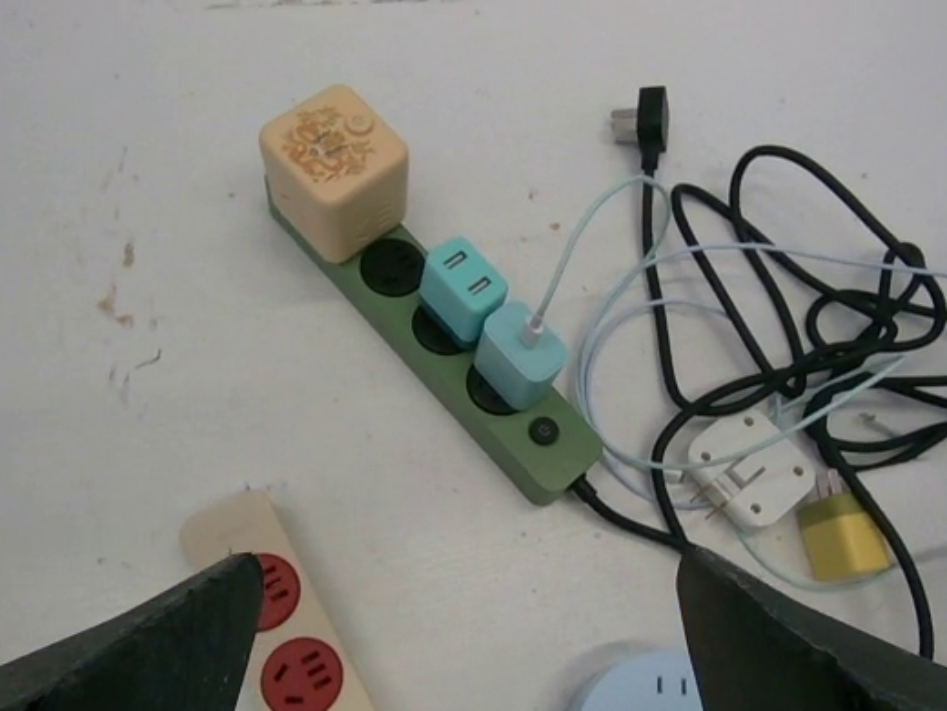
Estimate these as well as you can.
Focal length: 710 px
1. is the robot's hand on the left or right of the beige cube adapter in this shot?
right
2. Seen in this image, does the gripper lie left or right of the green power strip?
left
3. i'm wondering: would 60 cm forward leave the fingertips short of the beige cube adapter? (yes/no)
no
4. Which vertical direction in the image is the beige cube adapter from the green power strip? Answer up or down.
up
